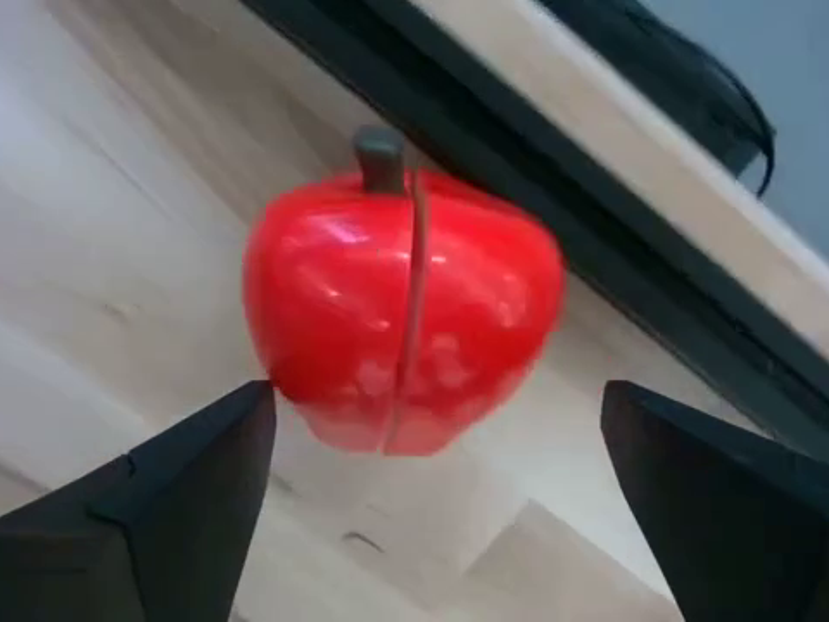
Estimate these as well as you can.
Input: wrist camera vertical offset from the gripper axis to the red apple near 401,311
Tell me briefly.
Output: 22 millimetres up.
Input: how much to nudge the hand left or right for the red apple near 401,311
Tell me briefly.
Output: Approximately 11 millimetres left.
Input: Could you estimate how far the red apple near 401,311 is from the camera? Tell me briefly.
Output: Approximately 95 millimetres.
